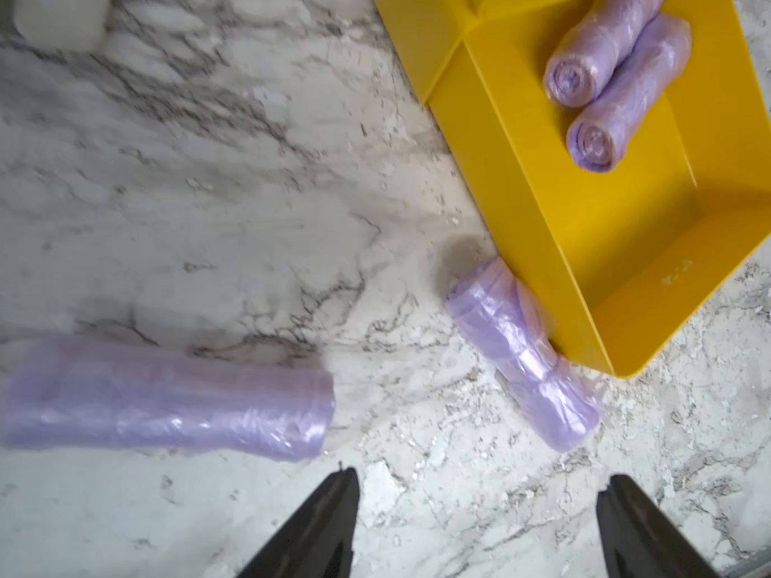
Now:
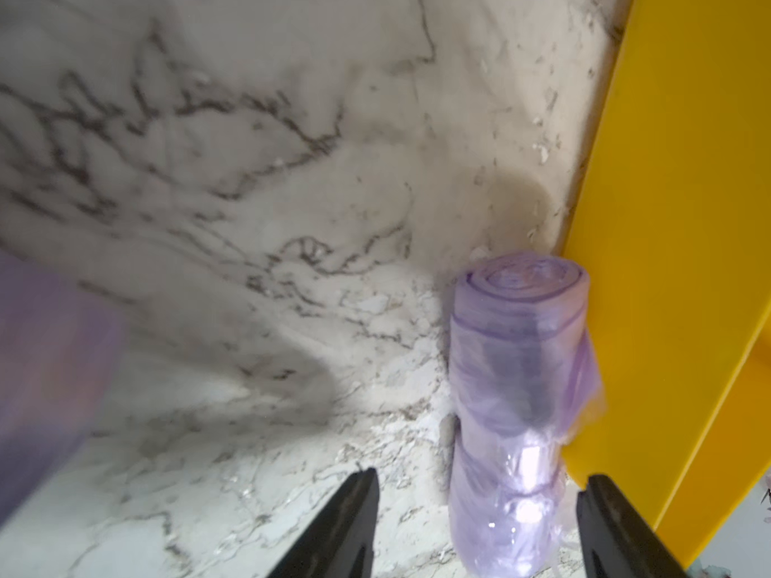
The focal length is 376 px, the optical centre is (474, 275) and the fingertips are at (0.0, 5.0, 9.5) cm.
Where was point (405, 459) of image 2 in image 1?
[486, 404]
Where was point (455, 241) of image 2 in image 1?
[436, 285]
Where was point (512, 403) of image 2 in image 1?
[496, 338]
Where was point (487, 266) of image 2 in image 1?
[456, 285]
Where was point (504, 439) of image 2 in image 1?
[508, 358]
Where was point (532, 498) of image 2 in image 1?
[549, 382]
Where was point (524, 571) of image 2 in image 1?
[580, 429]
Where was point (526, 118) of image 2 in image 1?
[434, 216]
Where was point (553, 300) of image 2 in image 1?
[475, 282]
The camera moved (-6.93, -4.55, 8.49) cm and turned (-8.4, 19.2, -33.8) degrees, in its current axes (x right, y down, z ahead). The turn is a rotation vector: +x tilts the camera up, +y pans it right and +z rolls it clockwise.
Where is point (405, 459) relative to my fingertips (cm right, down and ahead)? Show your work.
In image 1: (486, 404)
Lens distortion: small
With the camera's turn undone = (486, 404) rotated by (8.4, -19.2, 33.8) degrees = (303, 302)
Parallax in y = 302 - 459 = -157 px
Pixels from centre = 302 - 275 = 27 px
Depth = (focal length * move down - pixels from centre * move ahead) / parallax = (376 * (-4.55) - 27 * 8.49) / (-157) = (-1710.8 - 229.23) / (-157) = -1940.03 / (-157) = 12.4 cm
Right of the camera ~ -2.3 cm
Down from the camera ~ 5.7 cm
From the fingertips = (right, down, depth) - fingertips = (-2.3, 5.7, 12.4) - (0.0, 5.0, 9.5) = (-2.3, 0.7, 2.9) cm
If I closed now, would that point be between the fingertips? no
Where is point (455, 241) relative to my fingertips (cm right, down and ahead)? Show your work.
In image 1: (436, 285)
Lens distortion: small
With the camera's turn undone = (436, 285) rotated by (8.4, -19.2, 33.8) degrees = (323, 166)
Parallax in x = 323 - 455 = -132 px
Pixels from centre = 323 - 474 = -151 px
Depth = (focal length * move right - pixels from centre * move ahead) / parallax = (376 * (-6.93) - (-151) * 8.49) / (-132) = (-2605.68 - (-1281.99)) / (-132) = -1323.69 / (-132) = 10.0 cm
Right of the camera = (x - centre x) * depth / focal length = (455 - 474) * 10.0 / 376 = -0.5 cm
Down from the camera = (y - centre y) * depth / focal length = (241 - 275) * 10.0 / 376 = -0.9 cm
From the fingertips = (right, down, depth) - fingertips = (-0.5, -0.9, 10.0) - (0.0, 5.0, 9.5) = (-0.5, -5.9, 0.5) cm
If I closed now, would that point be between the fingertips? no
